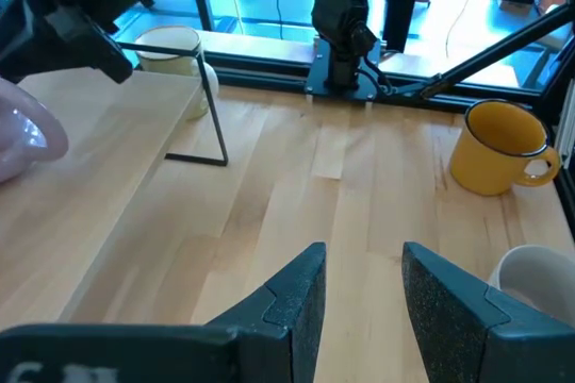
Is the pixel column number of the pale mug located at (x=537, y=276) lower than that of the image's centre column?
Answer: No
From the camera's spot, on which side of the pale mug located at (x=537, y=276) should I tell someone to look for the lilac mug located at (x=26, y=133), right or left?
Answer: Left
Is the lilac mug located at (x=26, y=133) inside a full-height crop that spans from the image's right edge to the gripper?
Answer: No
